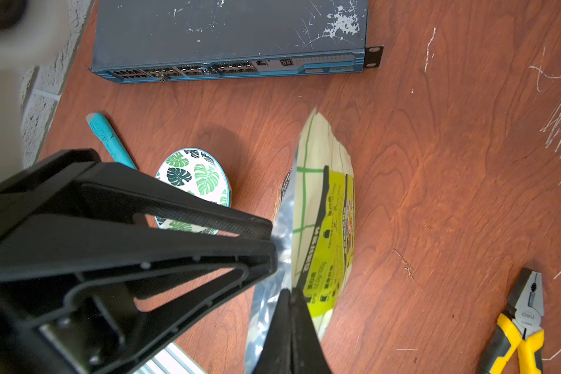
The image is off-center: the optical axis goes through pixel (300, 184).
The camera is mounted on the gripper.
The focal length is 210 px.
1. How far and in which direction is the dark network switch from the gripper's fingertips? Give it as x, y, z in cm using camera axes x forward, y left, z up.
(20.0, 9.4, 24.0)
